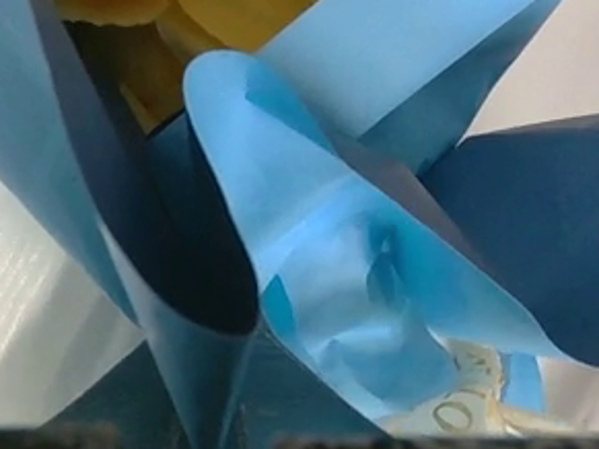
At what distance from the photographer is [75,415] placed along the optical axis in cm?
8.2

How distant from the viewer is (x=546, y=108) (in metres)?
0.322

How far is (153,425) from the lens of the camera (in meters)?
0.078

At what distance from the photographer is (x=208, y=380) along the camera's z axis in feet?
0.298

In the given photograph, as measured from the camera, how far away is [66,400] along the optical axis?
0.210 metres

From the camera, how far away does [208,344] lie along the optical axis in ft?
0.315

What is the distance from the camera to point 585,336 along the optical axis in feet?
0.477

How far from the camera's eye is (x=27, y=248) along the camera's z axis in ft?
0.593
